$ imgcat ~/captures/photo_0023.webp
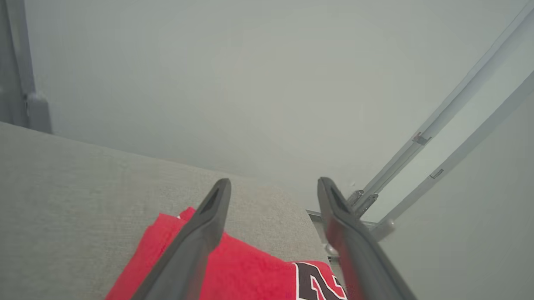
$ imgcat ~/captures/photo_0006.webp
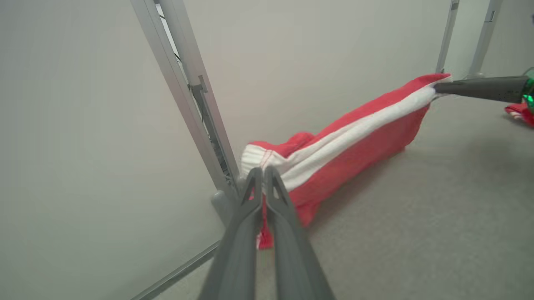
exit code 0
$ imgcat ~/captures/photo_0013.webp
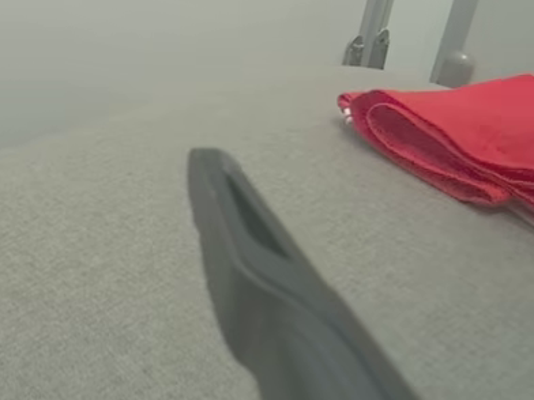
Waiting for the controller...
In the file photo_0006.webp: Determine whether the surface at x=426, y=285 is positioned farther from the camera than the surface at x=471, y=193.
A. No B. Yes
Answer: A
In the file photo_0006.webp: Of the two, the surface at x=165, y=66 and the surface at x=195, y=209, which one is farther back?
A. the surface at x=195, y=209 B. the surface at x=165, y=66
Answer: A
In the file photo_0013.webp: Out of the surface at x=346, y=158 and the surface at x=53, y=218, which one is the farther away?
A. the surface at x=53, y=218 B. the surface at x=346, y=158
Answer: B
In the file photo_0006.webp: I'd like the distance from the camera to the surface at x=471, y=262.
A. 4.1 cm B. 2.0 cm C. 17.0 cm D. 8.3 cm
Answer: C
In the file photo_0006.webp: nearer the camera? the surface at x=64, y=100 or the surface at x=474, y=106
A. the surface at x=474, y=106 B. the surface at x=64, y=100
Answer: B
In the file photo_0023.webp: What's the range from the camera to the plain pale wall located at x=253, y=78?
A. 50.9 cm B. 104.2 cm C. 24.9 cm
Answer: A
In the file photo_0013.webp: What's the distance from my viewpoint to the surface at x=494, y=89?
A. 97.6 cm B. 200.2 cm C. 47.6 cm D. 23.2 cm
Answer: C
